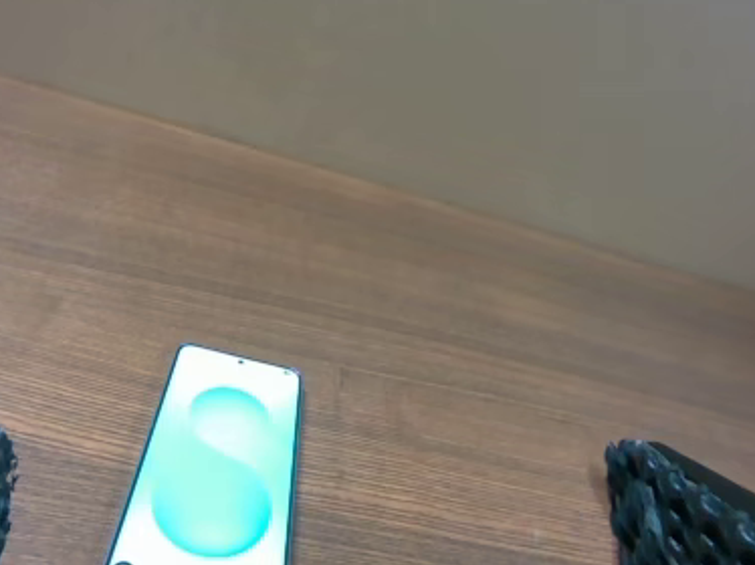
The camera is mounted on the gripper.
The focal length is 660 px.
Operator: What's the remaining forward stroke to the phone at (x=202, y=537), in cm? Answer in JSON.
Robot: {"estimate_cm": 11.1}
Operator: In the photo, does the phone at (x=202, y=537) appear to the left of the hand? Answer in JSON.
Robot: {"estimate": true}
